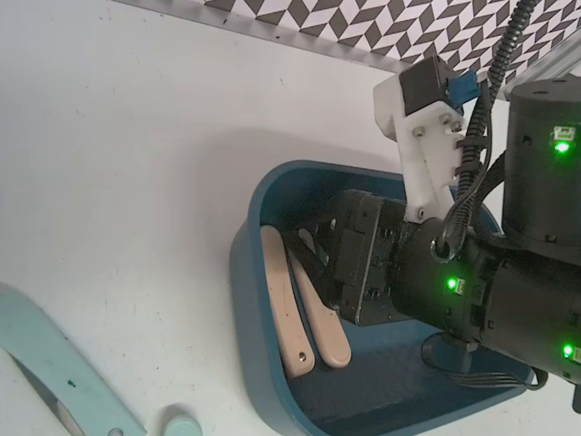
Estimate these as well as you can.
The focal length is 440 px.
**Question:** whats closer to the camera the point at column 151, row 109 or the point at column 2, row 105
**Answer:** The point at column 2, row 105

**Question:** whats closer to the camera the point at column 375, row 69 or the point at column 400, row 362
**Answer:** The point at column 400, row 362

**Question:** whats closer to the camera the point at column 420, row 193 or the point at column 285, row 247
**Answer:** The point at column 420, row 193

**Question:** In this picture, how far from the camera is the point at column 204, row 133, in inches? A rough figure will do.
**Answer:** 13 inches

